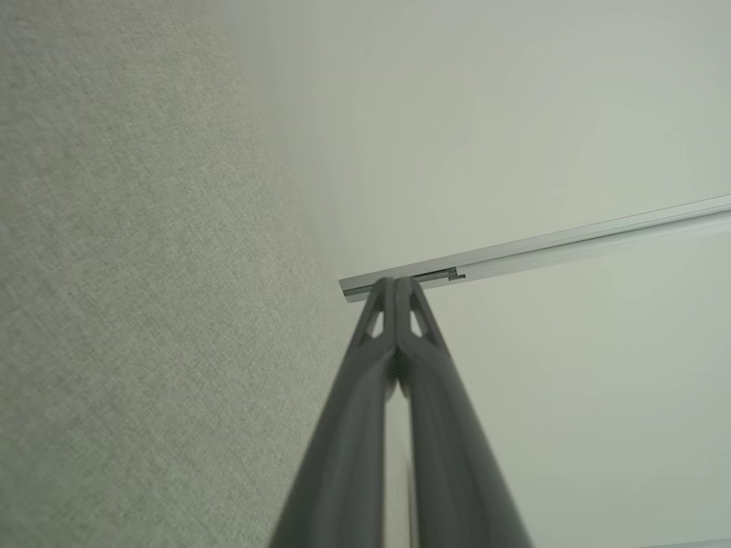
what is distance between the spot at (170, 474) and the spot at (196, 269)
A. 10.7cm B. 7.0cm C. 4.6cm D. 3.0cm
A
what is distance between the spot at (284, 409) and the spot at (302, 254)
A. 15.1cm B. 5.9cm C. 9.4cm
A
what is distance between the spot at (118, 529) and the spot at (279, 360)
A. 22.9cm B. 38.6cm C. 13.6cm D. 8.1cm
C
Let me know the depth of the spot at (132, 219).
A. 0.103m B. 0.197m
B
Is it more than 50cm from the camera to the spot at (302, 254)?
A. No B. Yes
A
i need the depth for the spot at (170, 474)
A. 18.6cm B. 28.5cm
A
